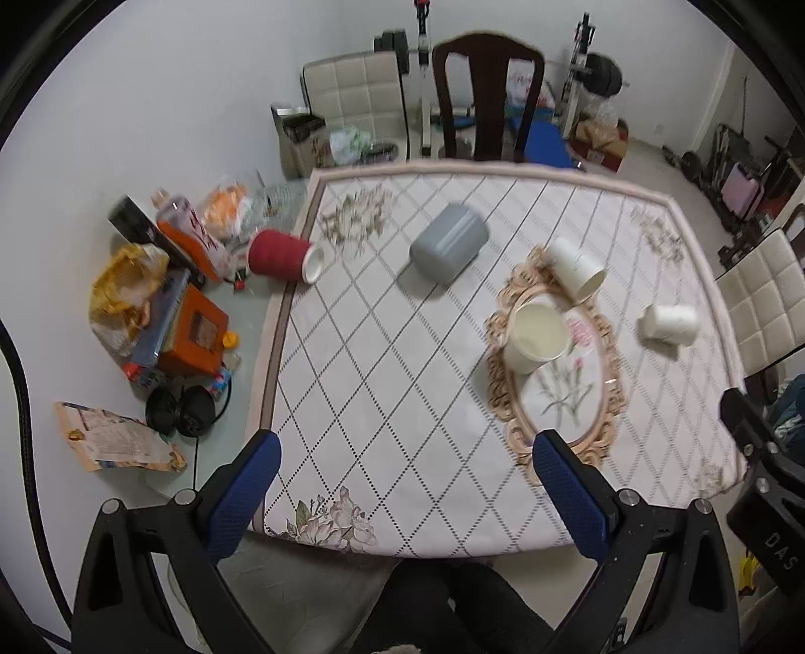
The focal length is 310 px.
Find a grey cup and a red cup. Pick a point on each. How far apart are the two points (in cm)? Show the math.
Grey cup: at (449, 244), depth ≈ 40.6 cm
Red cup: at (285, 255), depth ≈ 43.7 cm
Difference in the image plane ≈ 24.5 cm
Depth difference = 43.7 - 40.6 = 3.1 cm
Distance = √(difference in the image plane² + depth difference²) = √(24.5² + 3.1²) = 24.7 cm
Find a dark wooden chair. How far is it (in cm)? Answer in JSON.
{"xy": [486, 101], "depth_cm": 87.2}
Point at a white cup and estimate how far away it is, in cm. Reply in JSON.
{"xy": [576, 269], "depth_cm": 38.8}
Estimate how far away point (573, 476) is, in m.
0.079
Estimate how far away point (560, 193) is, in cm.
52.8
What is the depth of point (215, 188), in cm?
51.8
